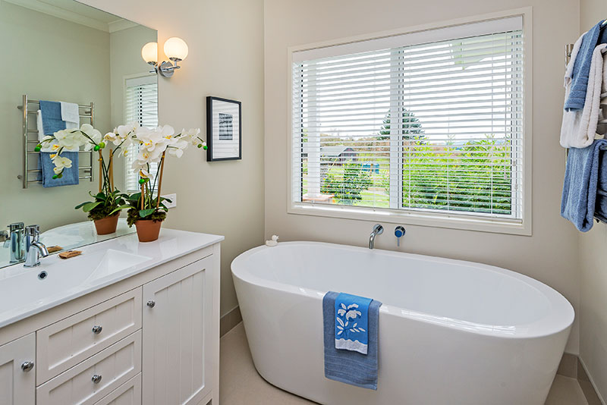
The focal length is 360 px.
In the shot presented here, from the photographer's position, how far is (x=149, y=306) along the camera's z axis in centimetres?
148

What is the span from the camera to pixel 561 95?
2.16 metres

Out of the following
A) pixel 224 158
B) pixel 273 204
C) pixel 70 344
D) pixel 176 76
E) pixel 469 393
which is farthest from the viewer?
pixel 273 204

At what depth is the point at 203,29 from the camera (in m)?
2.44

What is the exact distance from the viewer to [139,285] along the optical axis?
56.6 inches

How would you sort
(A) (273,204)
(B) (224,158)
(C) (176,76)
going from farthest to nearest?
(A) (273,204) → (B) (224,158) → (C) (176,76)

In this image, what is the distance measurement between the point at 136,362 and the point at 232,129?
5.82 feet

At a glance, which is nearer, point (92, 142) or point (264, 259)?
point (92, 142)

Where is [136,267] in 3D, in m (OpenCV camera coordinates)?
(-0.67, 0.26, 1.43)

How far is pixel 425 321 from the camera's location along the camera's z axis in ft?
5.32

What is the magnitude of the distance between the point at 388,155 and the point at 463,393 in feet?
5.64

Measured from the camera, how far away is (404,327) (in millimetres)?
1669

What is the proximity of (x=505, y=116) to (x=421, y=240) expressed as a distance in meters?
1.01

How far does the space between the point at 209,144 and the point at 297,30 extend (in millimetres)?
1298

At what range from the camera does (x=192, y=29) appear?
2.35 m

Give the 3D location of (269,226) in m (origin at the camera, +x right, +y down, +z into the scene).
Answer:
(-0.31, 0.22, 3.24)

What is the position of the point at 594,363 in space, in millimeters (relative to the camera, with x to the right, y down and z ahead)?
(1612, 893, 1988)

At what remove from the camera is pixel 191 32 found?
92.3 inches

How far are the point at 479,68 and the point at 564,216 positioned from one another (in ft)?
3.84

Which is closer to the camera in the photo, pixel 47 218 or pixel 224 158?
pixel 47 218

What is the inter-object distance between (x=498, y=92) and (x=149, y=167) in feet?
7.45

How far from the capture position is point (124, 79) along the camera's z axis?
6.28ft

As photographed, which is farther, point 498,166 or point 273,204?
point 273,204
